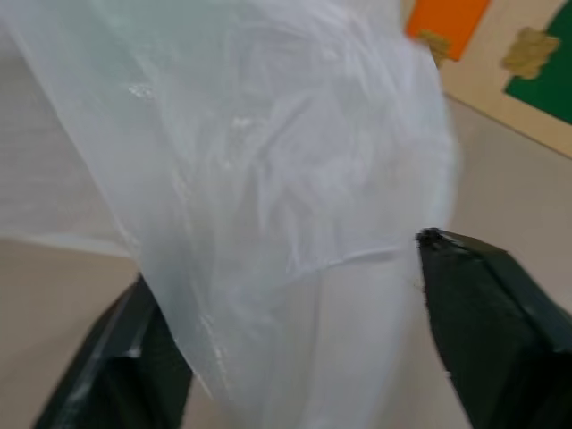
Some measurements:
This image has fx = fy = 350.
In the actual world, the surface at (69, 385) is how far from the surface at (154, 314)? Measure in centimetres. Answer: Best guess: 1.8 cm.
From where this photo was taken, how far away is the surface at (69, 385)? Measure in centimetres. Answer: About 6.1 cm from the camera.
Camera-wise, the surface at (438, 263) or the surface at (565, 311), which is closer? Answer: The surface at (565, 311) is closer to the camera.
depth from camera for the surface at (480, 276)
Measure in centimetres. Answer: The surface at (480, 276) sits about 7.2 cm away.
